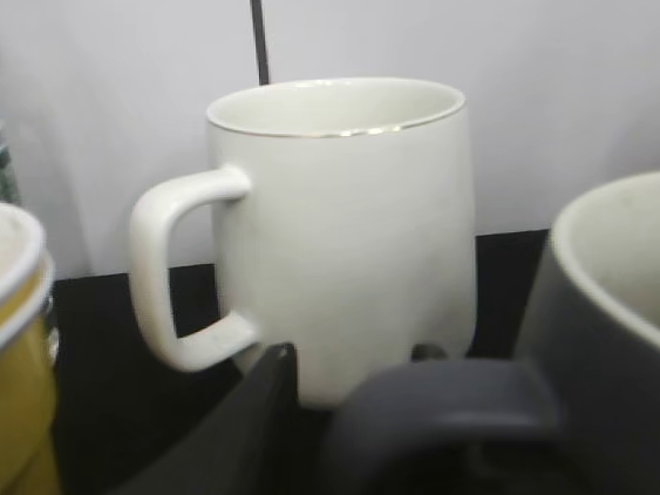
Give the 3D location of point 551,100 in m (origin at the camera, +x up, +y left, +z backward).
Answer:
(0.068, -0.103, -0.266)

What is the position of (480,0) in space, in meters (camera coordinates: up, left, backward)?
(0.106, -0.064, -0.245)

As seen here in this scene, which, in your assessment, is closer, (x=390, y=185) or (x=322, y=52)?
(x=390, y=185)

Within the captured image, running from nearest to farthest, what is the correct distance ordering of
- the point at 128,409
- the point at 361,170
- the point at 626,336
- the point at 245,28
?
1. the point at 626,336
2. the point at 361,170
3. the point at 128,409
4. the point at 245,28

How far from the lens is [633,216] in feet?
0.36

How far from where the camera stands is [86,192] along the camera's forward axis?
25.9 centimetres

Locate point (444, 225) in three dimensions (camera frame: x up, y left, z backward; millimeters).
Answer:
(6, -34, -169)

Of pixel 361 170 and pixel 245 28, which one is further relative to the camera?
pixel 245 28

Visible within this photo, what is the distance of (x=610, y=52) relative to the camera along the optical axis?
0.26 meters

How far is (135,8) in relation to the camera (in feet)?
0.76

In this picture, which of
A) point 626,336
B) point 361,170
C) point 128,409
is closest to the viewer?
point 626,336

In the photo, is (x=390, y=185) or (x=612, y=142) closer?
(x=390, y=185)

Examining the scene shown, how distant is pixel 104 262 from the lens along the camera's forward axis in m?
0.27

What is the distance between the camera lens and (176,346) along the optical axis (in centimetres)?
16.2

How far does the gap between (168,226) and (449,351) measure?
0.10 m

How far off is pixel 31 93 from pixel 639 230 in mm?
231

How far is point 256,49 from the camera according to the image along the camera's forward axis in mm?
244

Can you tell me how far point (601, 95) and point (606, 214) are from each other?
0.621 feet

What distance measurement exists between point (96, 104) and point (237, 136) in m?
0.12

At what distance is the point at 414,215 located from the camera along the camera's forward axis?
160mm

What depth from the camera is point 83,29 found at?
0.23 metres

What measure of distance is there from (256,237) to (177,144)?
11.1 cm

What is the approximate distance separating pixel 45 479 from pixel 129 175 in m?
0.17
